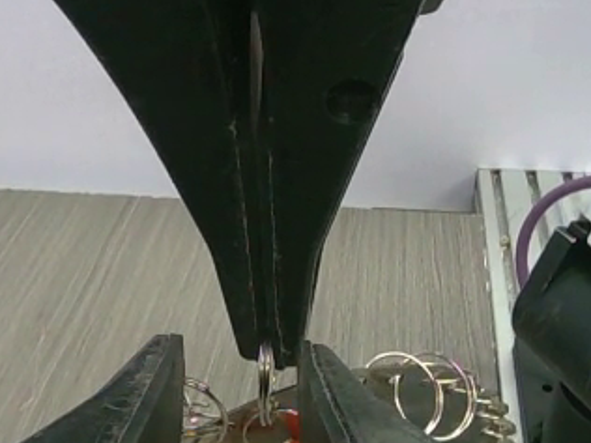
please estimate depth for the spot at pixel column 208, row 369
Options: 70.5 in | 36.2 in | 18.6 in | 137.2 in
18.6 in
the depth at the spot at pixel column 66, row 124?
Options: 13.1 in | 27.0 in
27.0 in
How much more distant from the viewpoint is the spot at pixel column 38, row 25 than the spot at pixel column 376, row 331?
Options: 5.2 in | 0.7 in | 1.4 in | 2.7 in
5.2 in
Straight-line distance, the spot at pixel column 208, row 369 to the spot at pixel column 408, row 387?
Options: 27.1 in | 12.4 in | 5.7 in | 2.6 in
12.4 in
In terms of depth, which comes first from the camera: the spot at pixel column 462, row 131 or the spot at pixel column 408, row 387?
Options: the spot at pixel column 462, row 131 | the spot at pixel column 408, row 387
the spot at pixel column 408, row 387
